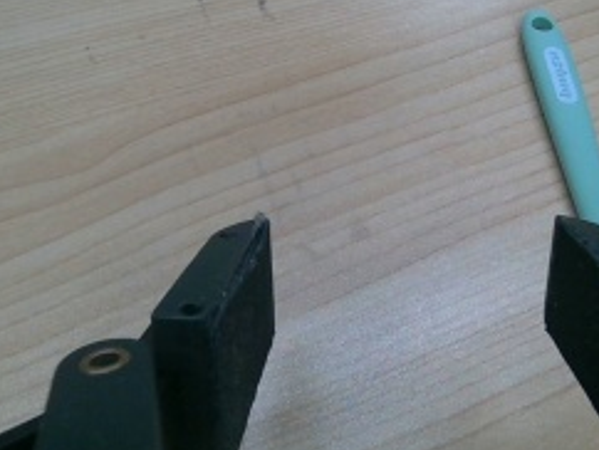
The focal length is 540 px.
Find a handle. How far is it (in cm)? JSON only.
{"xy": [550, 63], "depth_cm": 18.0}
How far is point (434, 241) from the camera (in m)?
0.158
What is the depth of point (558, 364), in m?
0.142
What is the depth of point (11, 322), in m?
0.145
